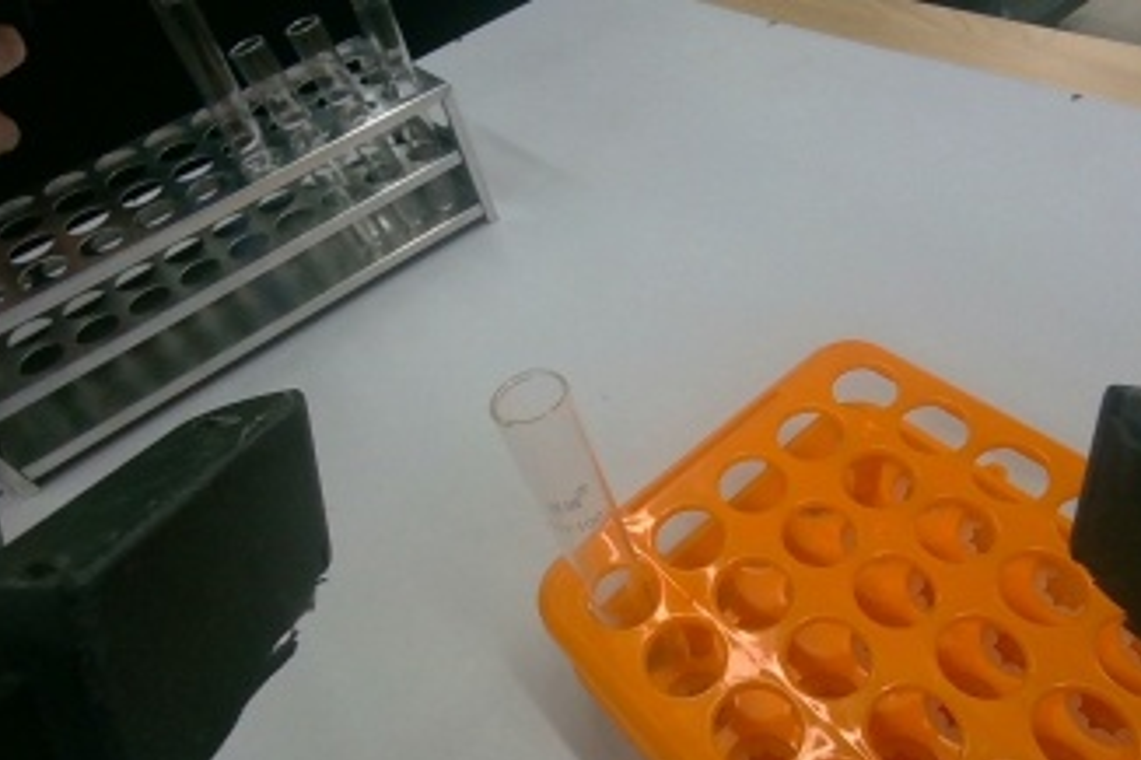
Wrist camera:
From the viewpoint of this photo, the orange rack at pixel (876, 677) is 16 cm away.
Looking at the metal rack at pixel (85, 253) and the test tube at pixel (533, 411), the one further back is the metal rack.
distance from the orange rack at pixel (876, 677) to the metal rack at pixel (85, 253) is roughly 33 cm
